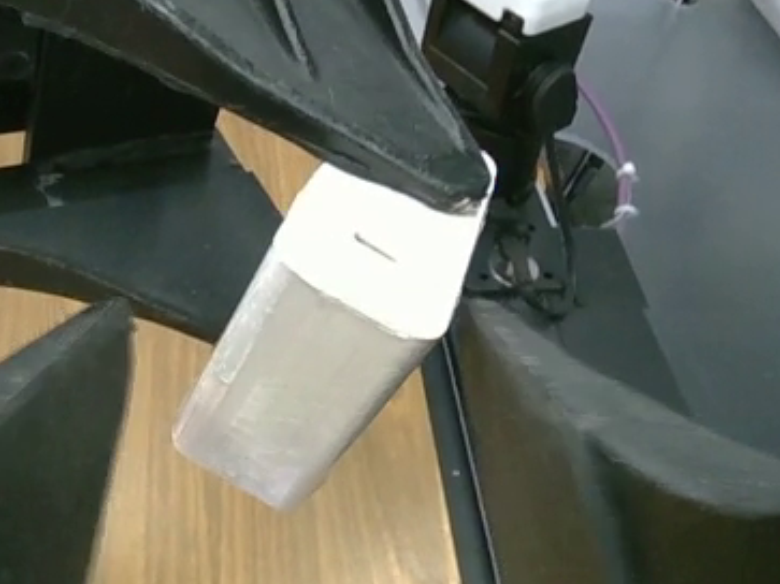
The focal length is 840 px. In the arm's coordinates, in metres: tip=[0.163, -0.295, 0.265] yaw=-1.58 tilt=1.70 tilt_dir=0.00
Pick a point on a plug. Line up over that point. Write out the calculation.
Plug: pixel (334, 340)
Where the gripper would land: (295, 313)
Offset right in the image ≈ 0.005 m
Offset up in the image ≈ -0.020 m
Image right, in the arm's axes = (cos(yaw), sin(yaw)) = (cos(-1.58), sin(-1.58)) = (-0.009, -1.000)
Image up, in the arm's axes = (-sin(yaw), cos(yaw)) = (1.000, -0.009)
Move = offset right × image right + offset up × image up = 0.005 × (-0.009, -1.000) + (-0.020) × (1.000, -0.009) = (-0.020, -0.005) m
Goal = tip + move = (0.163, -0.295) + (-0.020, -0.005) = (0.143, -0.300) m
Distance to move = √((-0.020)² + (-0.005)²) = 0.021 m
Lined up to begin with (within 0.02 m)? 0.021 ≥ 0.02, so no
